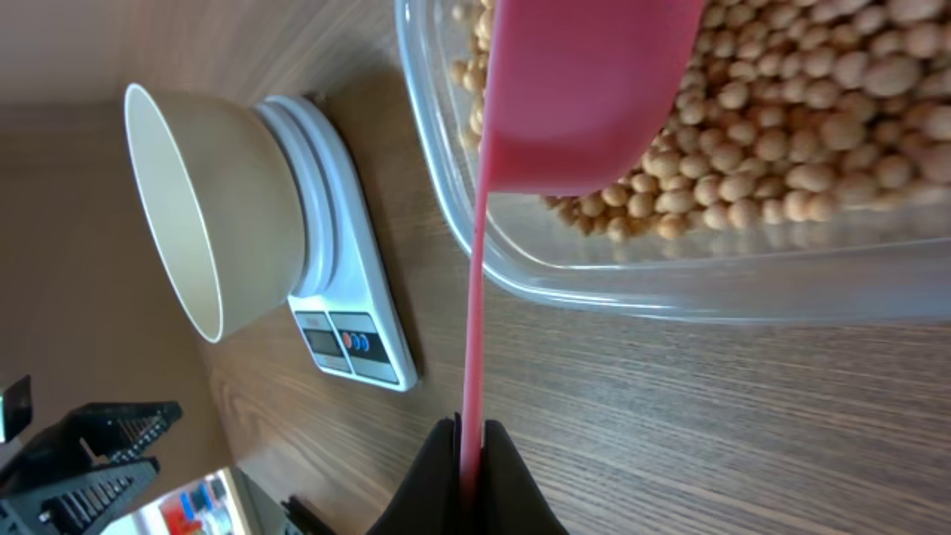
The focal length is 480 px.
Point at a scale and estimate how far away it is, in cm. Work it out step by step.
Pixel: (342, 302)
Edge pixels: (279, 95), (366, 383)
Span in pixels = sqrt((366 - 279)^2 + (383 - 95)^2) = 301 px
Actual span: about 21.4 cm
Distance = focal length * actual span / span in pixels = 480 * 21.4 / 301 = 34.1 cm
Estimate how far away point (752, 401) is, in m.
0.17
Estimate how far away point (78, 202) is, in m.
0.89
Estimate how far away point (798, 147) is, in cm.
10.5
